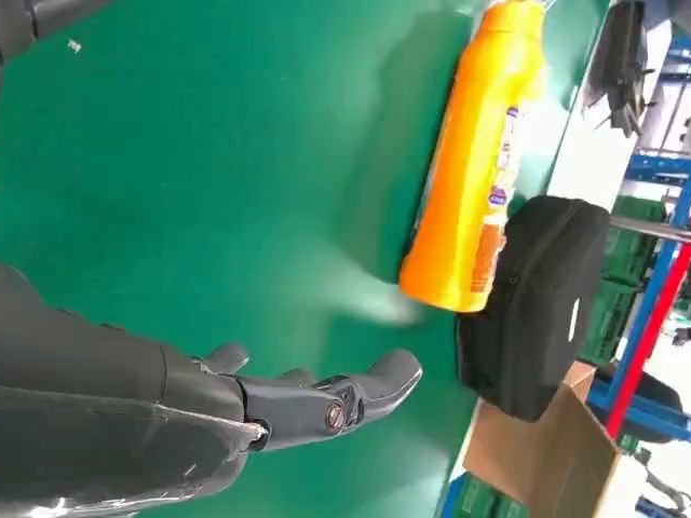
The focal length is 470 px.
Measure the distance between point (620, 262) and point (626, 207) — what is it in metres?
0.255

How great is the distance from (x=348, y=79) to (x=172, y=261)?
0.175m

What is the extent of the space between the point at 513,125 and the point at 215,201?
0.863ft

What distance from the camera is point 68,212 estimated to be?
0.198m

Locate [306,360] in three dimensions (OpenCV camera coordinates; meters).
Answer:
(-0.032, 0.080, 0.366)

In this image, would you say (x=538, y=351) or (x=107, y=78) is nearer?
(x=107, y=78)

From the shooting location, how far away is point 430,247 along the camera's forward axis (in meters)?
0.408

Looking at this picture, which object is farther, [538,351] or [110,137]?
[538,351]

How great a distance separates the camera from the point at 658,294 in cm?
220.3

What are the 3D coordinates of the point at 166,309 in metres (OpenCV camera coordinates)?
(-0.099, 0.028, 0.251)

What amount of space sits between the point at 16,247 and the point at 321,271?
208 millimetres

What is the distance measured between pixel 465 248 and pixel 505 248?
187 millimetres

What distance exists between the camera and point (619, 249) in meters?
2.275

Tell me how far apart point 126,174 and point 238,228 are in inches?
3.05

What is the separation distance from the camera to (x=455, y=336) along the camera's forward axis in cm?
60.2

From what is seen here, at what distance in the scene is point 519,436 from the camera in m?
0.750

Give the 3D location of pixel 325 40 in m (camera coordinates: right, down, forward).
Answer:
(-0.013, -0.139, 0.296)

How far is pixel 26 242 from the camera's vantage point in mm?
187

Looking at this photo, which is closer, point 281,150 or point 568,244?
point 281,150

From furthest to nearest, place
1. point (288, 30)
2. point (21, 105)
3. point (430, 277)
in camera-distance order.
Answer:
point (430, 277) → point (288, 30) → point (21, 105)

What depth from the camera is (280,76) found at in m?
0.274

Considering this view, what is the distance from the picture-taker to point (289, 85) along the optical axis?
28.2cm

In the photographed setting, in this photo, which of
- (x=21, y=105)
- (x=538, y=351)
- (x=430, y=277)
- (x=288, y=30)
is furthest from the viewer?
(x=538, y=351)
